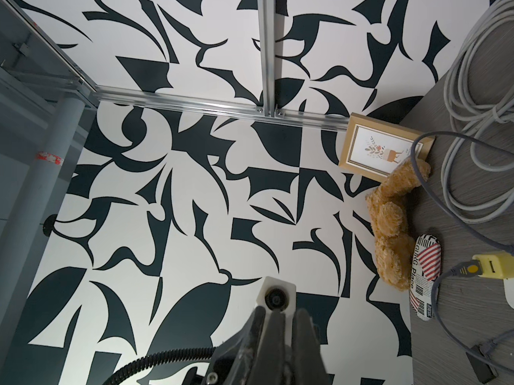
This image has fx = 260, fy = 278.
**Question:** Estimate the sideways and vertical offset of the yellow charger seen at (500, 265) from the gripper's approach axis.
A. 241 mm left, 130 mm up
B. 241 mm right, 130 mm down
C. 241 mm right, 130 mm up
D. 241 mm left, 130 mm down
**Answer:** B

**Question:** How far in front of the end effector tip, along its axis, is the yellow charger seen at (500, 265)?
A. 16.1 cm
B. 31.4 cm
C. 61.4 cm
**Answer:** A

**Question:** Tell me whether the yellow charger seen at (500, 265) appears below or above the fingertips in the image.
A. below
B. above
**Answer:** B

